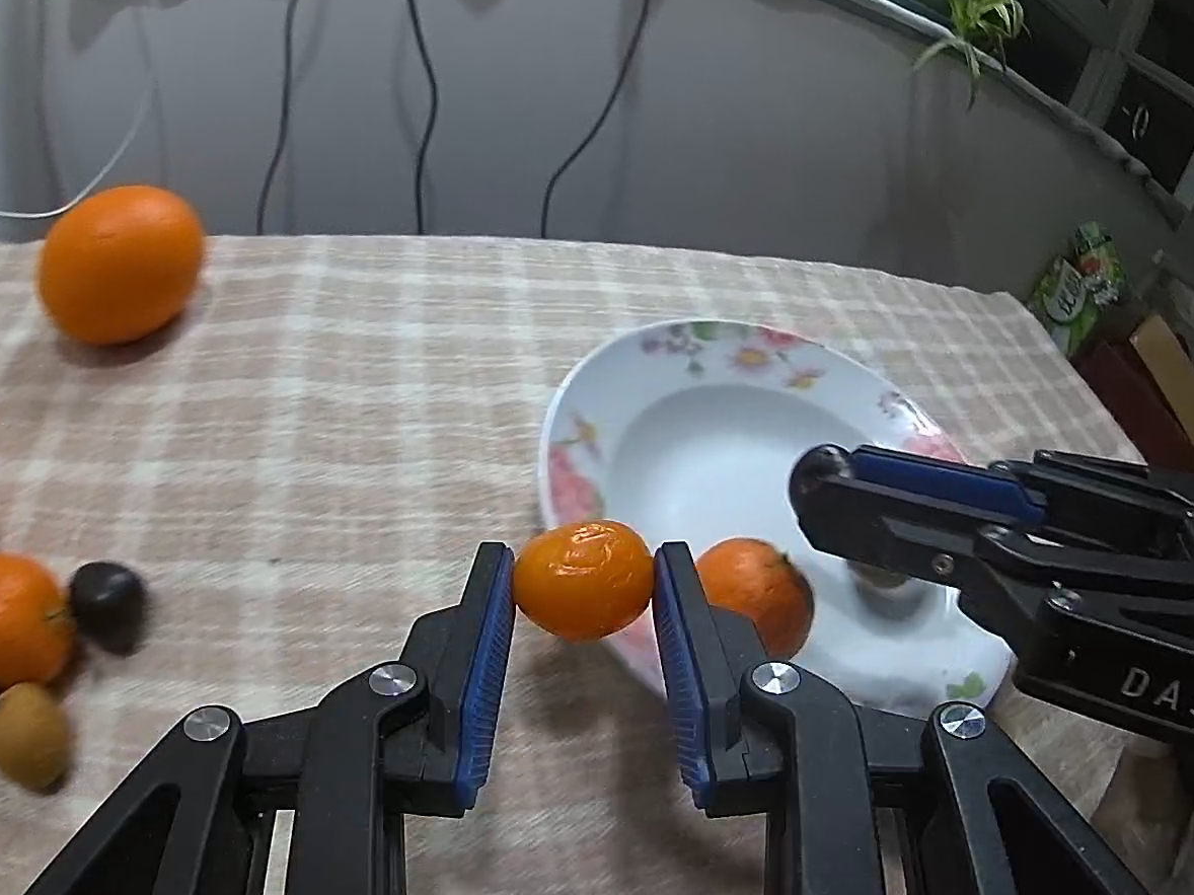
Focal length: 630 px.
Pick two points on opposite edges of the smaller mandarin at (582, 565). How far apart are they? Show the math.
Real span: about 2.3 cm
Edge pixels: (582, 522), (582, 641)
Apparent span = 641 - 522 = 119 px
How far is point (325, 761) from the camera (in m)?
0.061
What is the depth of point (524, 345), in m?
0.265
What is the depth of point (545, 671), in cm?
16.4
